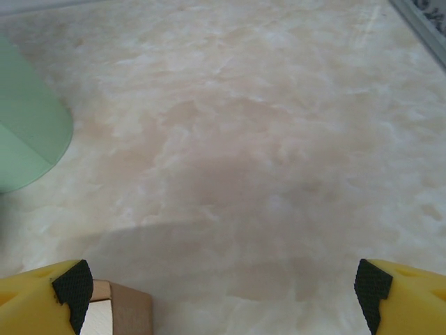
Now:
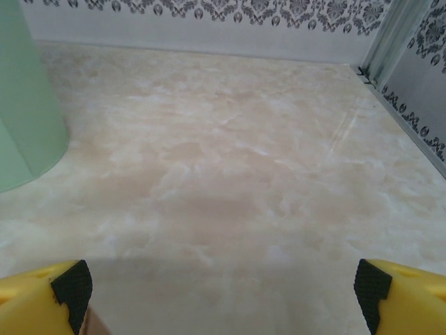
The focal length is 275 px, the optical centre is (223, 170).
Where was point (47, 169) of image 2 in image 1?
[61, 155]
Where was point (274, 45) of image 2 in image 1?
out of view
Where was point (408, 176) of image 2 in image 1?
[417, 97]
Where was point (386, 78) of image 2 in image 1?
out of view
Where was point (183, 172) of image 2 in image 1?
[182, 135]
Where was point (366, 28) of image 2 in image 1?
out of view
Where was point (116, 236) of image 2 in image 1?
[132, 207]
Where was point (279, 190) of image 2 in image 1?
[277, 137]
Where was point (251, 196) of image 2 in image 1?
[250, 149]
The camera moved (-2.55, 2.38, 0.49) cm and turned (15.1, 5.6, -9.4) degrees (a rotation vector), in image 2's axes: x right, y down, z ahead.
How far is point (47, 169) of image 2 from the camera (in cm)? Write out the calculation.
Same point in image 1: (61, 155)
Lens distortion: small
With the camera's turn undone = (61, 155) rotated by (-15.1, -5.6, 9.4) degrees = (20, 199)
Shift in y = 199 - 169 = 30 px
Pixels from centre = 199 - 170 = 29 px
Depth = (focal length * move down - pixels from centre * move ahead) / shift = (275 * 2.38 - 29 * 0.49) / 30 = (654.5 - 14.21) / 30 = 640.29 / 30 = 21.3 cm
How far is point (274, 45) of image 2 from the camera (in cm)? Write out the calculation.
Same point in image 1: out of view, so can't triangulate
Estimated depth ≈ 44.9 cm
